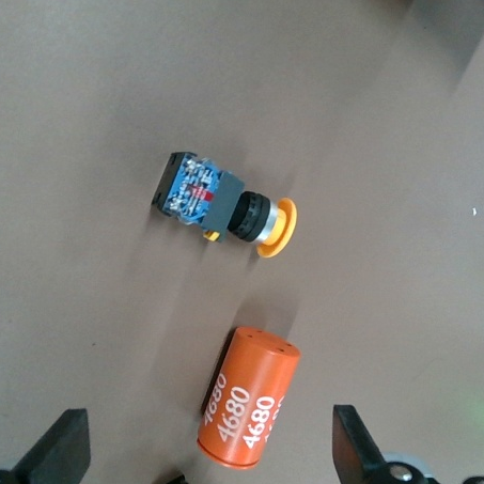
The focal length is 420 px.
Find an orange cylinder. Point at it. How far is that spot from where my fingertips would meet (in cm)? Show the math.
Where the fingertips would meet: at (213, 416), depth ~ 16.4 cm
Orange cylinder: at (261, 361), depth ~ 25.4 cm
Forward = object depth - fingertip depth = 25.4 - 16.4 = 9.0 cm
Right of the fingertips ~ 2.4 cm
Down from the fingertips ~ 0.0 cm
Straight-line distance = sqrt(forward**2 + right**2 + down**2) = sqrt(9.0**2 + 2.4**2 + 0.0**2) = 9.3 cm
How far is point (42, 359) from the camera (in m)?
0.234
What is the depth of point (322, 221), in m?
0.292
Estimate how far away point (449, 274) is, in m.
0.359
